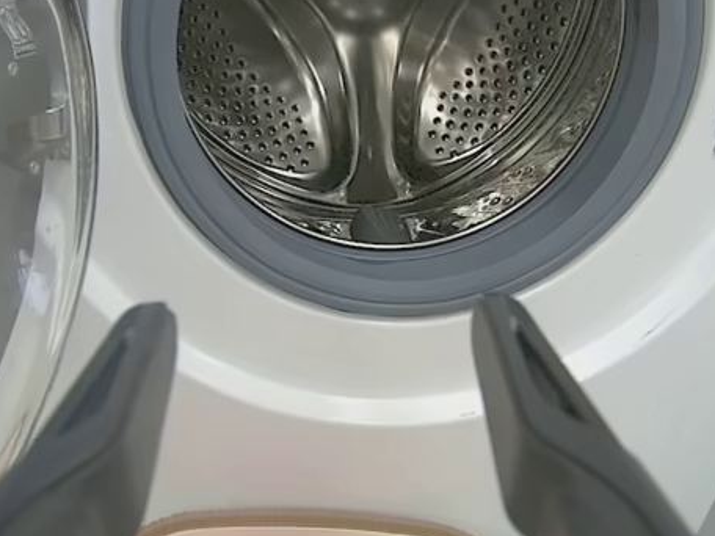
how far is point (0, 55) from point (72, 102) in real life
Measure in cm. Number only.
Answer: 3
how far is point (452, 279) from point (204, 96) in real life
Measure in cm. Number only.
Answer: 38
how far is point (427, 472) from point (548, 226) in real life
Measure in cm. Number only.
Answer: 19
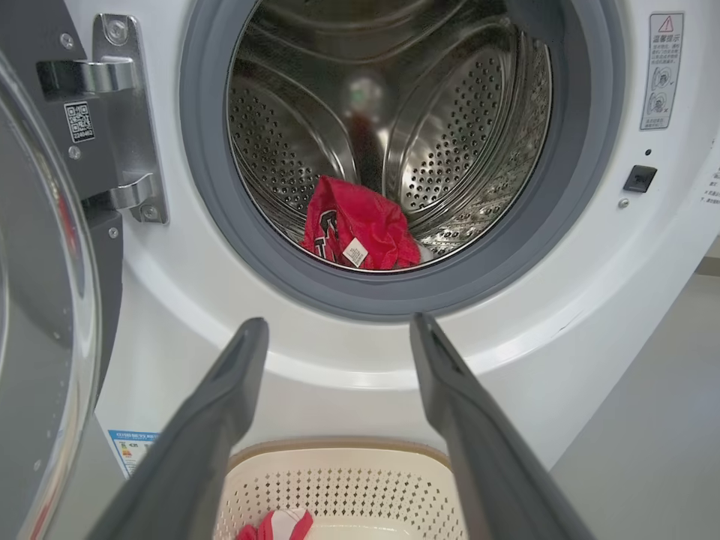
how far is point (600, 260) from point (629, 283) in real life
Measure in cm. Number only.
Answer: 3
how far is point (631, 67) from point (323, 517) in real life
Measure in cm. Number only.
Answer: 54
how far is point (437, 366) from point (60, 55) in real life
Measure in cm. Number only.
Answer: 23
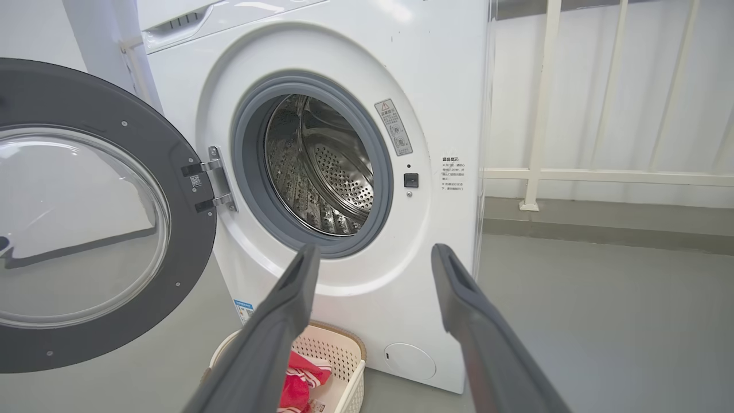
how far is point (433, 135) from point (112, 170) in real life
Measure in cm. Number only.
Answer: 47
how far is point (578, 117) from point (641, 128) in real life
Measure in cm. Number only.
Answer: 19
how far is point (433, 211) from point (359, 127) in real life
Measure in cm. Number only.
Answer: 16
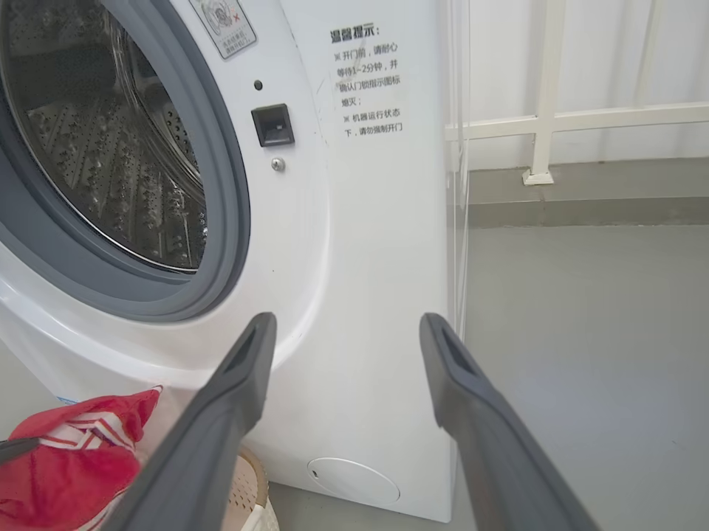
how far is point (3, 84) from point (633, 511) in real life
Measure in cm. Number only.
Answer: 79
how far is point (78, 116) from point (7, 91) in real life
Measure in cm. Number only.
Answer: 17
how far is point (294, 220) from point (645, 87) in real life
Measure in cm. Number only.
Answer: 93
